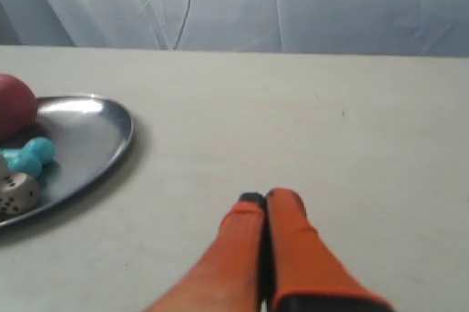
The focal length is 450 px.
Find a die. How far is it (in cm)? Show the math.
Pixel: (17, 193)
Endpoints: (7, 176), (25, 212)
Apparent size = √((25 − 7)² + (212 − 176)²) = 40 px
Real size ≈ 3.9 cm
Distance from the camera = focal length × real size / apparent size = 450 × 3.9 / 40 = 43.9 cm
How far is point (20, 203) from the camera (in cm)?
42.4
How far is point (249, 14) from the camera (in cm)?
87.5
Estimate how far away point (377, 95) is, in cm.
57.9
